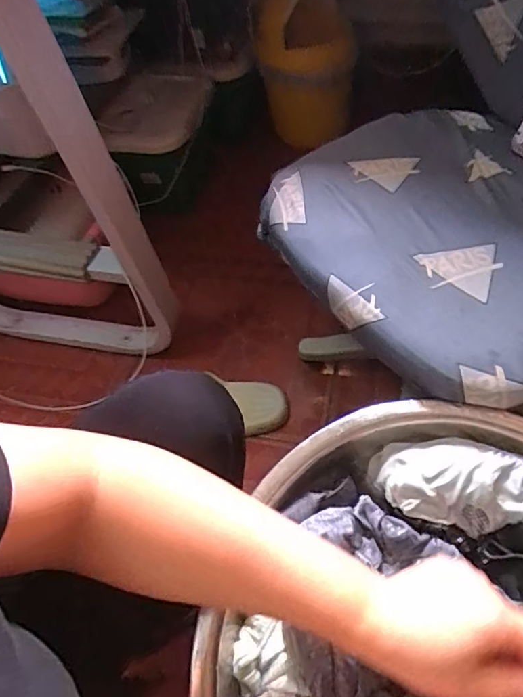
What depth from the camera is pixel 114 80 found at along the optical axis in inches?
37.72

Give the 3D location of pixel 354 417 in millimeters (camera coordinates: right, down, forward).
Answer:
(88, 62, 448)

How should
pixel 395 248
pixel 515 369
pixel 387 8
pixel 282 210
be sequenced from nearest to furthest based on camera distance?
1. pixel 515 369
2. pixel 395 248
3. pixel 282 210
4. pixel 387 8

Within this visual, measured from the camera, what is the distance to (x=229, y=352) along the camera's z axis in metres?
0.943

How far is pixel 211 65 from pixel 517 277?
3.057ft

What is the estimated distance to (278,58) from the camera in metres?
1.029

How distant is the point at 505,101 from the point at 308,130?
0.810m

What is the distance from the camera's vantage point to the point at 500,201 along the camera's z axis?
1.684ft

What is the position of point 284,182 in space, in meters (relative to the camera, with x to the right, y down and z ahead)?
(0.030, -0.213, 0.590)

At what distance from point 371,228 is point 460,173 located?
14.6 cm

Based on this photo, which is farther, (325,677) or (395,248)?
(395,248)

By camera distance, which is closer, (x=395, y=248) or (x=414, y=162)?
(x=395, y=248)

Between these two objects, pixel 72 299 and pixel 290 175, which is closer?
pixel 290 175

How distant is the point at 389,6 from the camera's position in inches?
44.17

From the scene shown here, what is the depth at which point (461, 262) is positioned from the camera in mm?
478

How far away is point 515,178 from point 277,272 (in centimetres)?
56.0

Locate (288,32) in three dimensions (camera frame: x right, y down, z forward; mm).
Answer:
(65, -774, 1093)

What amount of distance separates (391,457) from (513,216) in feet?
0.974

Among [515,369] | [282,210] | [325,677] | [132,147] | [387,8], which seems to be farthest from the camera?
[387,8]

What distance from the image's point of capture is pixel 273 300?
39.13 inches

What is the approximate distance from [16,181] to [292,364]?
581mm

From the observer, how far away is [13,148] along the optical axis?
33.19 inches

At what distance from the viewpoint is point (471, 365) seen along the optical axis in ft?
1.376
